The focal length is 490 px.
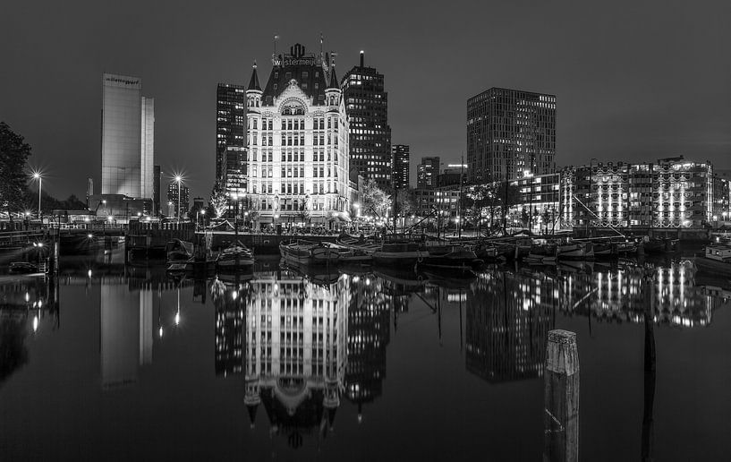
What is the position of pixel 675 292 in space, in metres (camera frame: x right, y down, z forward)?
(22.65, 4.47, 35.56)

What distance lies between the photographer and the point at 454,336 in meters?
22.2

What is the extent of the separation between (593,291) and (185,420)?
1246 inches

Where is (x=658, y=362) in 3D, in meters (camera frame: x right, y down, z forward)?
(10.50, 4.70, 17.48)

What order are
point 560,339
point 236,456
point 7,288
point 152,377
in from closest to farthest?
1. point 560,339
2. point 236,456
3. point 152,377
4. point 7,288

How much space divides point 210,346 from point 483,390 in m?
11.2

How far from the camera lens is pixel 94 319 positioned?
84.7ft

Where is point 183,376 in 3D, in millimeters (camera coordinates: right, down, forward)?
(-5974, 4783, 16031)

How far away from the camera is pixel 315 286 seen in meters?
38.5

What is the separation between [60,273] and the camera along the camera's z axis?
47188 millimetres

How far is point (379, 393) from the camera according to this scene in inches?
567

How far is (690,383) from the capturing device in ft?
49.6

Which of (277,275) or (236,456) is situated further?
(277,275)

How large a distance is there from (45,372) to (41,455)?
6849 mm

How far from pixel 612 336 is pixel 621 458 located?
12.5m

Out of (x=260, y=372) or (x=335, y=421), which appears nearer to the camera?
(x=335, y=421)

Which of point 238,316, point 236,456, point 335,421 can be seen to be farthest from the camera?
point 238,316

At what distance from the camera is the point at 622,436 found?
449 inches

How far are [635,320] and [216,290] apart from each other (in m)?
27.6

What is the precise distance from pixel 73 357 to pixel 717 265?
50.0m

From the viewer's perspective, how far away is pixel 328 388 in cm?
1477

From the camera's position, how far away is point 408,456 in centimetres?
1045

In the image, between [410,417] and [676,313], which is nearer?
[410,417]
